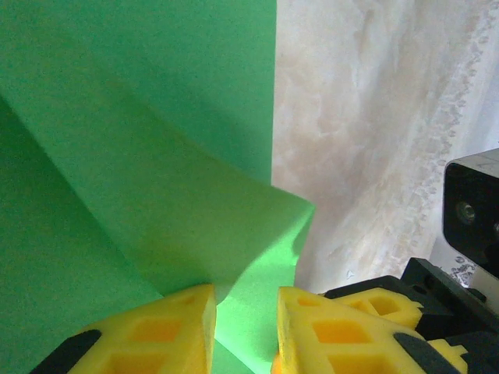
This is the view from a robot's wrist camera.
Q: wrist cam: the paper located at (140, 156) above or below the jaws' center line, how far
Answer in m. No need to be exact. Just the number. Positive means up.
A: 0.05
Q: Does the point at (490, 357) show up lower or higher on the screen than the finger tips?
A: lower
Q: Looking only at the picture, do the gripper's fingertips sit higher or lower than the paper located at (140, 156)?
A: lower
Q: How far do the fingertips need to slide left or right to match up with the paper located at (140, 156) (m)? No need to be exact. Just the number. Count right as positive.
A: -0.02
